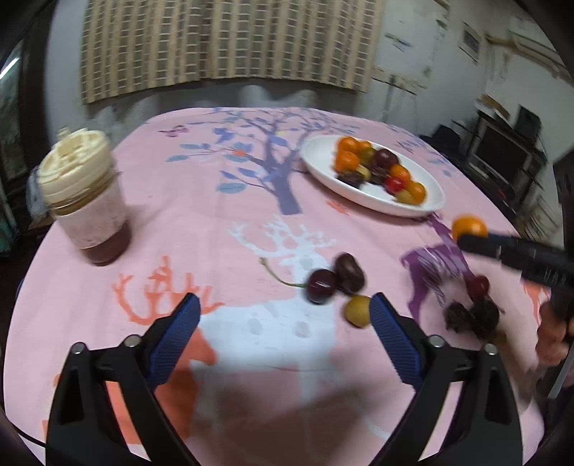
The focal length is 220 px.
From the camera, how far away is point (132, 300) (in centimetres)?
15.1

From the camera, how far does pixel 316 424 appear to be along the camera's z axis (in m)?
0.10

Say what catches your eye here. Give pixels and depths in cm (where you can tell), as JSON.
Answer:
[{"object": "lidded jar", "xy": [85, 200]}, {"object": "small yellow fruit", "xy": [357, 311], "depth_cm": 15.7}, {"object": "dark plum-like fruit", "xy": [349, 273], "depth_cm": 17.1}, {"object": "cherry", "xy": [320, 286], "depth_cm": 16.9}]

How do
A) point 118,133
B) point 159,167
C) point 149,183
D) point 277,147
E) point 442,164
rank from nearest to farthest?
point 149,183 < point 159,167 < point 277,147 < point 442,164 < point 118,133

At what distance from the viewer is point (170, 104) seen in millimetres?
825

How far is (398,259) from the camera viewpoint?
21.8 cm

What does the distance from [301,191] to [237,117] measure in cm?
35.1

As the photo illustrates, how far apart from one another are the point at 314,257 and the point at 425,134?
1.51 meters

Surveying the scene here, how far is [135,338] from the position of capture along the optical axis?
0.213ft

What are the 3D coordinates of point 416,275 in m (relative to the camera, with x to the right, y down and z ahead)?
(0.143, 0.043, 0.206)

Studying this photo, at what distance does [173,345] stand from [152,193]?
23.8cm

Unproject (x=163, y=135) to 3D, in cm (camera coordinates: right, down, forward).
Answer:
(-26.5, -22.1, 39.4)

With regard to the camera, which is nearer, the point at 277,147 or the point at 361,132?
the point at 277,147

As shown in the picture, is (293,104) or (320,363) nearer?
(320,363)

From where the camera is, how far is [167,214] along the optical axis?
0.23 metres

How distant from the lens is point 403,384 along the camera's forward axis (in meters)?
0.12

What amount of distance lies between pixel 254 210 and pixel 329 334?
159mm

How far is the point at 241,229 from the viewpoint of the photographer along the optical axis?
227 mm
